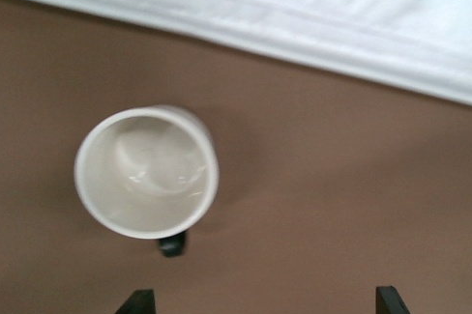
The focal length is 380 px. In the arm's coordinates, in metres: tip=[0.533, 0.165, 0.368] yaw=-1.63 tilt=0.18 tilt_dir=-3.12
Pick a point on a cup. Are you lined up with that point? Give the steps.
Cup: pixel (147, 169)
Going straight down, the gripper lands at: (275, 156)
Gap right in the picture ≈ -0.111 m
Gap up in the picture ≈ 0.001 m
Picture right, in the arm's axes = (cos(yaw), sin(yaw)) = (cos(-1.63), sin(-1.63)) = (-0.059, -0.998)
Picture up, in the arm's axes = (-sin(yaw), cos(yaw)) = (0.998, -0.059)
Move = gap right × picture right + gap up × picture up = -0.111 × (-0.059, -0.998) + 0.001 × (0.998, -0.059) = (0.008, 0.111) m
Target = tip + move = (0.533, 0.165) + (0.008, 0.111) = (0.541, 0.276) m
Length of the move = √(0.008² + 0.111²) = 0.111 m
Lined up (within 0.02 m)? 0.111 ≥ 0.02, so no
